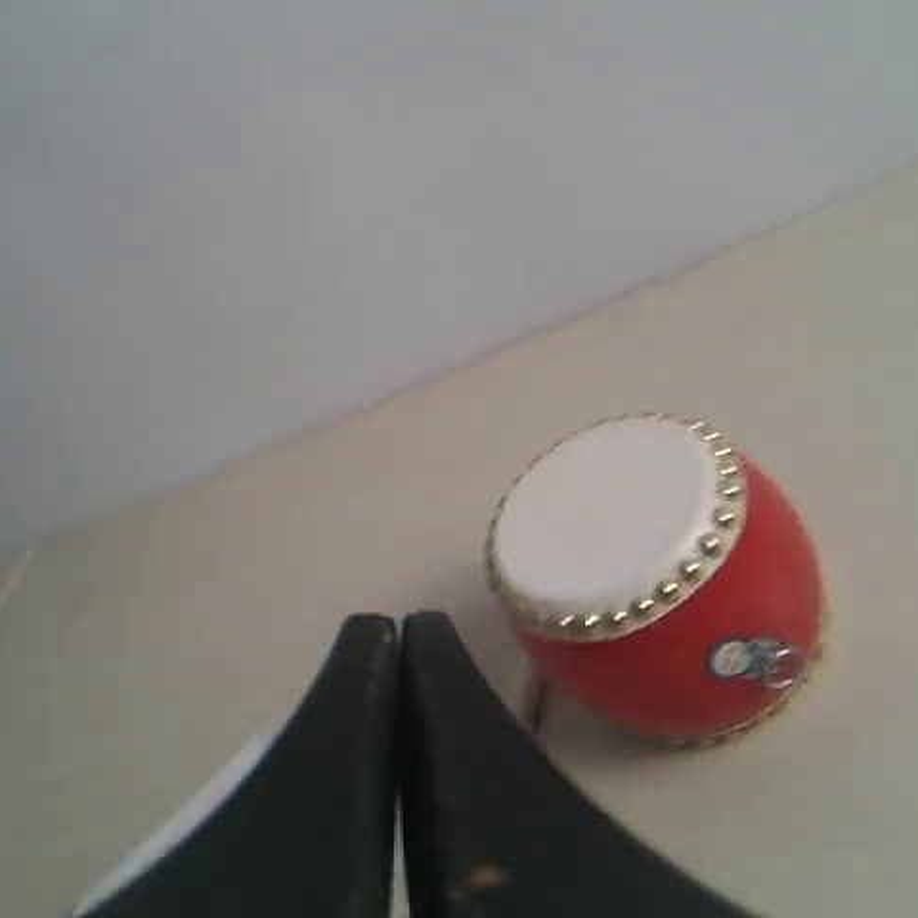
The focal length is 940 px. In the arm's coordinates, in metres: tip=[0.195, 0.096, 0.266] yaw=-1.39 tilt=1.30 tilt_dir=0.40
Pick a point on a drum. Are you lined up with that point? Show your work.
Drum: at (660, 578)
Spot straight below the gripper: below the picture
Offset right in the picture: about -0.026 m
Offset up in the picture: about 0.167 m
Picture right, in the arm's axes = (cos(yaw), sin(yaw)) = (cos(-1.39), sin(-1.39)) = (0.180, -0.984)
Picture up, in the arm's axes = (-sin(yaw), cos(yaw)) = (0.984, 0.180)
Move = offset right * picture right + offset up * picture up = -0.026 * (0.180, -0.984) + 0.167 * (0.984, 0.180) = (0.160, 0.056) m
Target = tip + move = (0.195, 0.096) + (0.160, 0.056) = (0.355, 0.152) m
Distance to move = sqrt(0.160^2 + 0.056^2) = 0.170 m
Lined up (within 0.02 m)? 0.170 >= 0.02, so no
